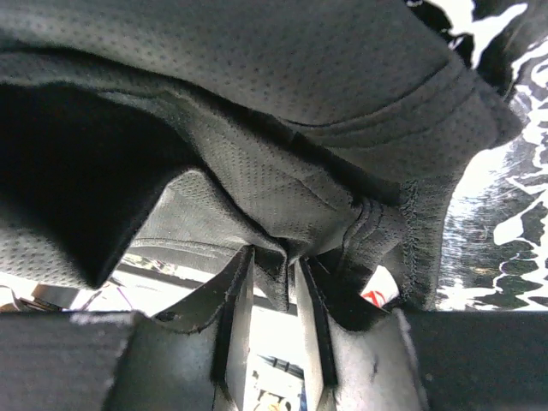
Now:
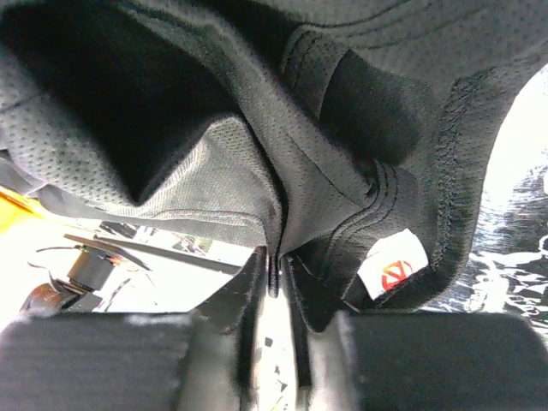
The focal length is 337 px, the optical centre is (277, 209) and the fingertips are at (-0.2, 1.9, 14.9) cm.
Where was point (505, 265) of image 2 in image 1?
[464, 296]
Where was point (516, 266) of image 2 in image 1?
[474, 298]
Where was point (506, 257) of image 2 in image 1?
[464, 290]
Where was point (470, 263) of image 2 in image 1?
[437, 295]
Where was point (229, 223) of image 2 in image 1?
[200, 253]
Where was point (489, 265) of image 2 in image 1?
[449, 296]
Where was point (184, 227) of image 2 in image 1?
[155, 253]
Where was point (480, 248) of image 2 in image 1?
[441, 283]
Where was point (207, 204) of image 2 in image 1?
[178, 234]
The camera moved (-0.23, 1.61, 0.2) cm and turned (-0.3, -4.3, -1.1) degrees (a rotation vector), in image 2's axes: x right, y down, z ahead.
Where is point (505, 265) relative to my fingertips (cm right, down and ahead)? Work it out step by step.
Same point in image 1: (464, 296)
Lens distortion: small
With the camera's turn undone = (464, 296) rotated by (0.3, 4.3, 1.1) degrees = (496, 302)
Parallax in y = 302 - 265 = 37 px
Pixels from centre = 302 - 209 = 93 px
Depth = (focal length * move down - pixels from centre * move ahead) / parallax = (337 * 1.61 - 93 * 0.2) / 37 = (542.57 - 18.6) / 37 = 523.97 / 37 = 14.2 cm
Right of the camera ≈ 9.8 cm
Down from the camera ≈ 2.4 cm
Offset = (right, down, depth) - fingertips = (9.8, 2.4, 14.2) - (-0.2, 1.9, 14.9) = (10.0, 0.5, -0.7) cm
Would the fingertips close on that exact spot? no
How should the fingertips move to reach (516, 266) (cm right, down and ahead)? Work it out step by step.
Same point in image 1: (474, 298)
Lens distortion: small
With the camera's turn undone = (474, 298) rotated by (0.3, 4.3, 1.1) degrees = (507, 305)
Parallax in y = 305 - 266 = 39 px
Pixels from centre = 305 - 209 = 96 px
Depth = (focal length * move down - pixels from centre * move ahead) / parallax = (337 * 1.61 - 96 * 0.2) / 39 = (542.57 - 19.2) / 39 = 523.37 / 39 = 13.4 cm
Right of the camera ≈ 9.7 cm
Down from the camera ≈ 2.3 cm
Offset = (right, down, depth) - fingertips = (9.7, 2.3, 13.4) - (-0.2, 1.9, 14.9) = (9.9, 0.4, -1.5) cm
Would the fingertips close on that exact spot? no
